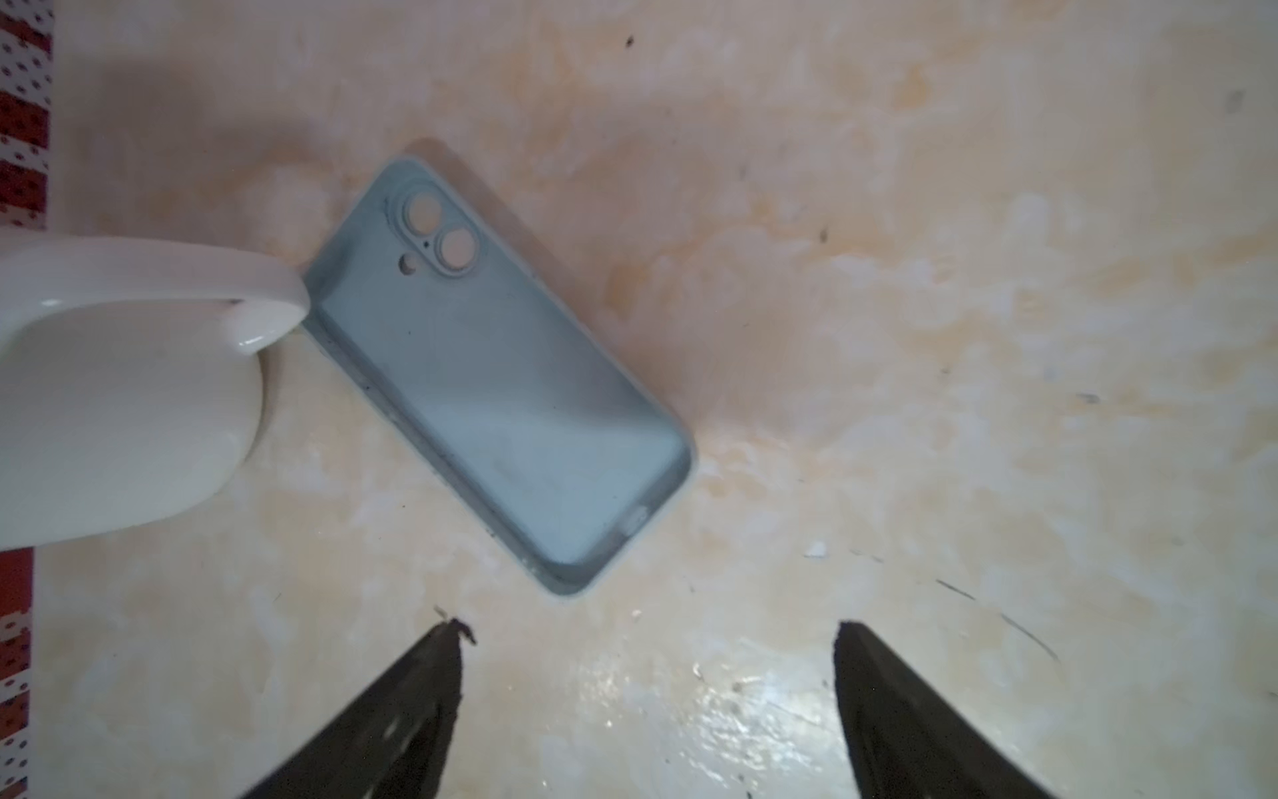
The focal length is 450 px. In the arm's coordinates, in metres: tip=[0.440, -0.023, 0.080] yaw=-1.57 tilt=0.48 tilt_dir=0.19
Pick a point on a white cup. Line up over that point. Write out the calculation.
White cup: pixel (117, 400)
Going straight down, the gripper lands at: (664, 545)
Offset right in the image ≈ -0.154 m
Offset up in the image ≈ 0.051 m
Image right, in the arm's axes = (cos(yaw), sin(yaw)) = (cos(-1.57), sin(-1.57)) = (0.001, -1.000)
Image up, in the arm's axes = (-sin(yaw), cos(yaw)) = (1.000, 0.001)
Move = offset right × image right + offset up × image up = -0.154 × (0.001, -1.000) + 0.051 × (1.000, 0.001) = (0.051, 0.154) m
Target = tip + move = (0.440, -0.023) + (0.051, 0.154) = (0.491, 0.131) m
Distance to move = √(0.051² + 0.154²) = 0.162 m
Lined up to begin with (within 0.02 m)? 0.162 ≥ 0.02, so no
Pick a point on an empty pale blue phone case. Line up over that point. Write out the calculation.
Empty pale blue phone case: pixel (497, 373)
Going straight down, the gripper lands at: (664, 545)
Offset right in the image ≈ -0.061 m
Offset up in the image ≈ 0.059 m
Image right, in the arm's axes = (cos(yaw), sin(yaw)) = (cos(-1.57), sin(-1.57)) = (0.001, -1.000)
Image up, in the arm's axes = (-sin(yaw), cos(yaw)) = (1.000, 0.001)
Move = offset right × image right + offset up × image up = -0.061 × (0.001, -1.000) + 0.059 × (1.000, 0.001) = (0.059, 0.061) m
Target = tip + move = (0.440, -0.023) + (0.059, 0.061) = (0.499, 0.038) m
Distance to move = √(0.059² + 0.061²) = 0.085 m
Lined up to begin with (within 0.02 m)? 0.085 ≥ 0.02, so no
